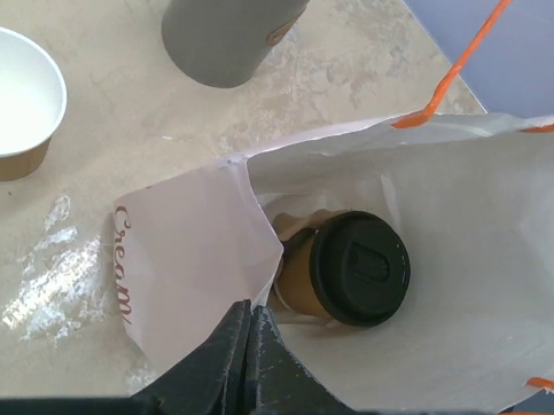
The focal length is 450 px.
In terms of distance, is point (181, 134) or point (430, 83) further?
point (430, 83)

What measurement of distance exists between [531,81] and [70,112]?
61.6cm

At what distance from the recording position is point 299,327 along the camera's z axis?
1.173ft

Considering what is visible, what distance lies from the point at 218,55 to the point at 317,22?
0.19 meters

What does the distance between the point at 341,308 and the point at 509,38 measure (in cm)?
53.1

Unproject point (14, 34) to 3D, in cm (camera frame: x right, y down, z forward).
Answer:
(-16.9, -11.1, 29.2)

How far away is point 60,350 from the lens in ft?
1.09

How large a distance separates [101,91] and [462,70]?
547 millimetres

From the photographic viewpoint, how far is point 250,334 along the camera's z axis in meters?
0.11

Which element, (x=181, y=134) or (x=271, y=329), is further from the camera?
(x=181, y=134)

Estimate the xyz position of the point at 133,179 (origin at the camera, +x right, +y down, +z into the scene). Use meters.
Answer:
(-0.126, -0.024, 0.396)

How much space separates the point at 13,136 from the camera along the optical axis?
33.7 cm

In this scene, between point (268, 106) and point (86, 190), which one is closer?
point (86, 190)

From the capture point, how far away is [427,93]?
2.020ft

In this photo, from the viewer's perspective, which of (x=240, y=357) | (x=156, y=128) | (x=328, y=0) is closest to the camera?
(x=240, y=357)

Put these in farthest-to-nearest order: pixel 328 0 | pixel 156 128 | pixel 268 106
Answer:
pixel 328 0 → pixel 268 106 → pixel 156 128

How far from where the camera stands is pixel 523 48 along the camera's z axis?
0.64 metres

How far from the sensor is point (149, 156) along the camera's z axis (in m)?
0.41

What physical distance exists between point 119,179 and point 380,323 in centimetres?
24.8

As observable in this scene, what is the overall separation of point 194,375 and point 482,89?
0.74 meters

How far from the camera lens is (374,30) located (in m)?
0.60

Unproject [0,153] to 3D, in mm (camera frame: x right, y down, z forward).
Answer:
(-168, -33, 271)

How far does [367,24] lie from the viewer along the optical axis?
23.53 inches
